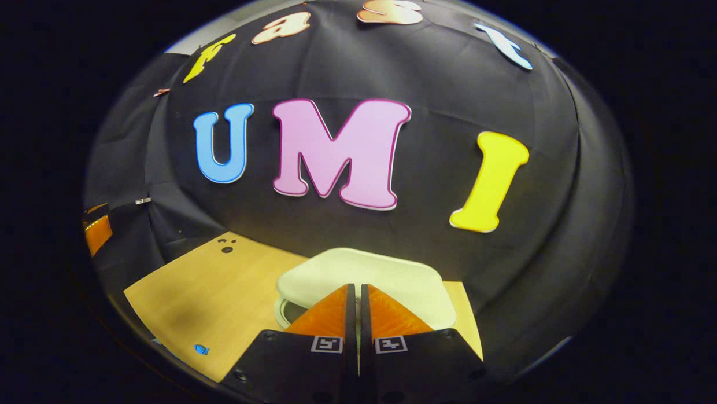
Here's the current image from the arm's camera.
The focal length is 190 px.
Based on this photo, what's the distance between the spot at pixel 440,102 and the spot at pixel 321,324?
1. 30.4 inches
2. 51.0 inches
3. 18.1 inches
3
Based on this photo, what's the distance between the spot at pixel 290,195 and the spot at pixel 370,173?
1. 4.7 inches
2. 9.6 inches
2
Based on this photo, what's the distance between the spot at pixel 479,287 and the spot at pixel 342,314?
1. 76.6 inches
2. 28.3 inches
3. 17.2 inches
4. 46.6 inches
2
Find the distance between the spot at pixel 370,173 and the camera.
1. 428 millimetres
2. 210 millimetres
1
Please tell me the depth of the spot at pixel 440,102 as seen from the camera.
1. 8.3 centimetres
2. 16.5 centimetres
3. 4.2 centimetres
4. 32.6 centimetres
4
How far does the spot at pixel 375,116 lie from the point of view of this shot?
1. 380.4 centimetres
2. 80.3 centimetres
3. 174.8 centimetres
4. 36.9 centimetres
4
